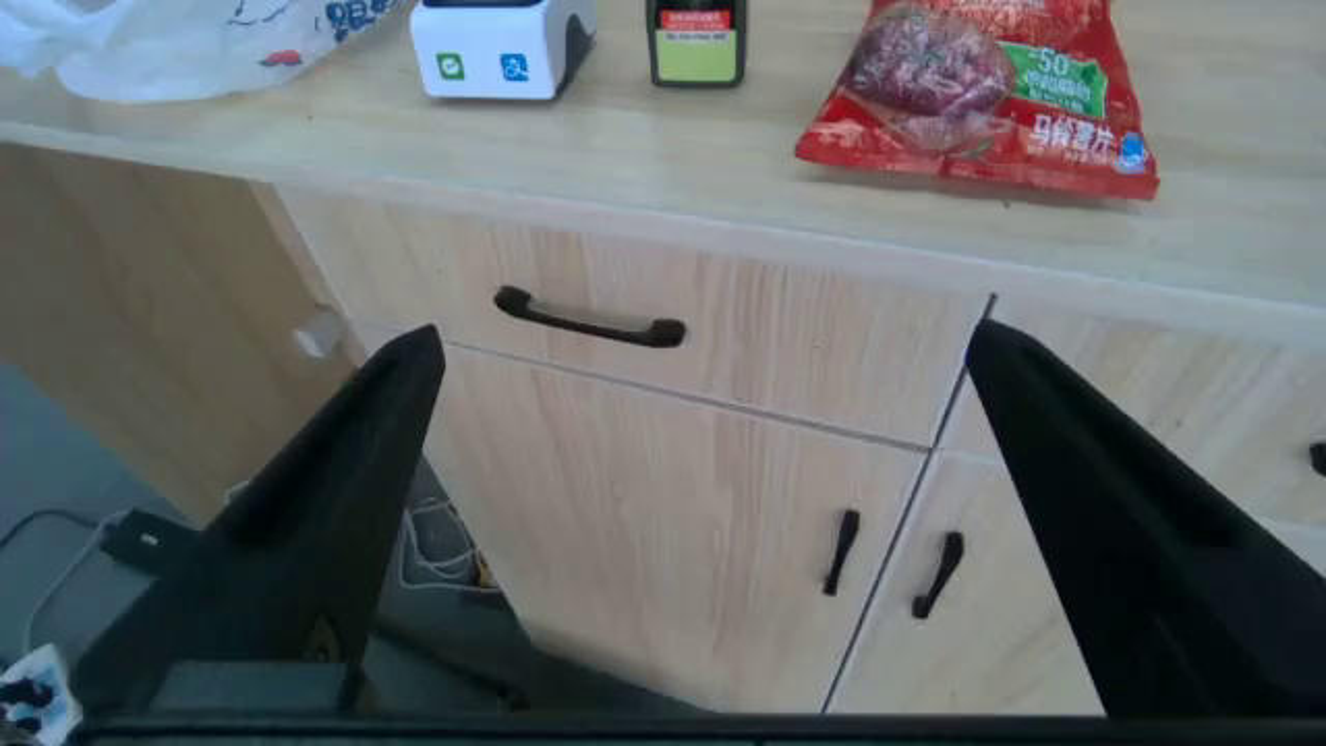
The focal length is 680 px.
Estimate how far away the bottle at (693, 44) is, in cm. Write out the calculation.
Real size ≈ 5.9 cm
Endpoints: (649, 44), (742, 44)
Size in the image = 742 − 649 = 93 px
Distance = focal length × real size ÷ size in the image = 680 × 5.9 ÷ 93 = 43.1 cm
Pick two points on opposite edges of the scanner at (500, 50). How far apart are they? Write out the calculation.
Real size ≈ 11.8 cm
Endpoints: (415, 50), (589, 50)
Size in the image = 589 − 415 = 174 px
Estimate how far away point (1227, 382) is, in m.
0.296
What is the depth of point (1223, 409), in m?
0.306
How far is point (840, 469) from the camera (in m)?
0.430
